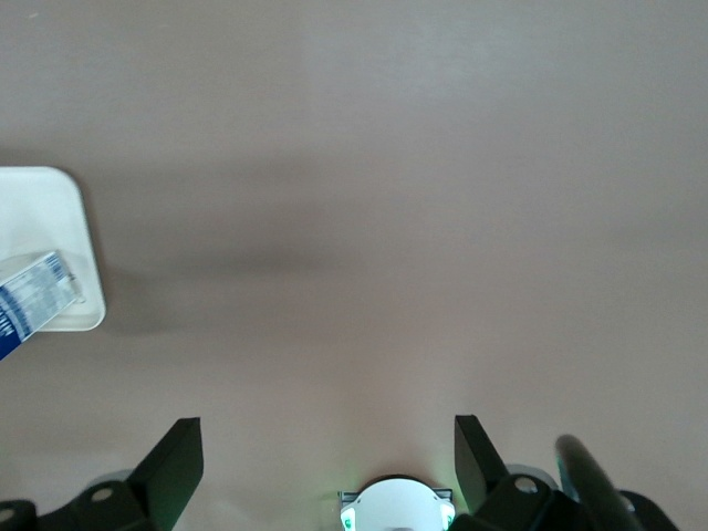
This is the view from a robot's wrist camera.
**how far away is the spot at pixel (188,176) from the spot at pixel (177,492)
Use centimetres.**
~45.1cm

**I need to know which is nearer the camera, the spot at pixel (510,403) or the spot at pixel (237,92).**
The closer one is the spot at pixel (237,92).

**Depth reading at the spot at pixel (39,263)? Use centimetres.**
The spot at pixel (39,263) sits about 50.8cm away.

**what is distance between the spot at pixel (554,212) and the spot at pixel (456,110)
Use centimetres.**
Best guess: 17.8cm.

